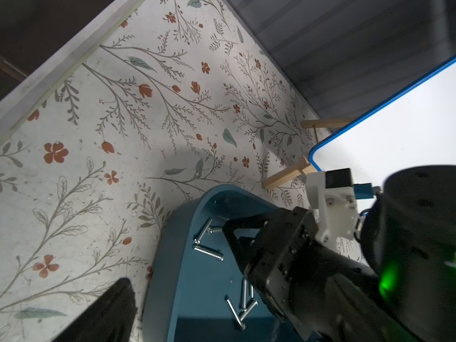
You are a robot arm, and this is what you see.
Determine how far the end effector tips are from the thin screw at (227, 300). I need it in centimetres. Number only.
18.9

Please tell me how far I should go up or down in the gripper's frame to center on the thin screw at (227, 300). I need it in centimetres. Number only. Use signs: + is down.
16.1

